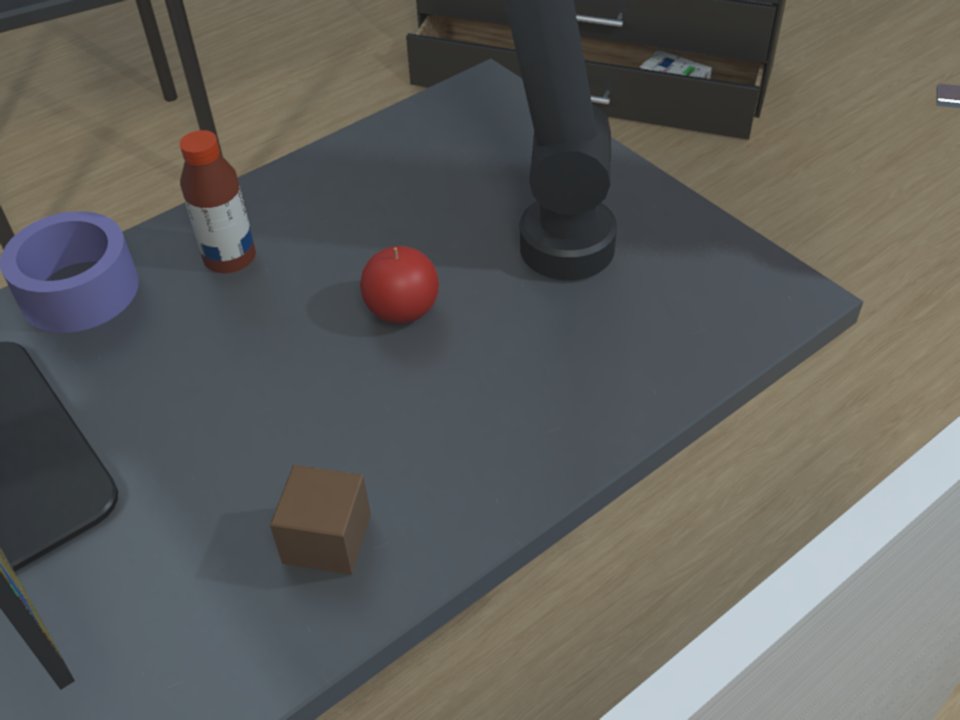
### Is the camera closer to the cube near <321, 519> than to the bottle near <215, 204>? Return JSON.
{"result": true}

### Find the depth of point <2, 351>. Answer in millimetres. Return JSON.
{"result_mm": 867}

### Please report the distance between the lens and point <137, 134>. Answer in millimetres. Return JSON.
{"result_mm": 2119}

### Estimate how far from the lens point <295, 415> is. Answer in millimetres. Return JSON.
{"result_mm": 825}

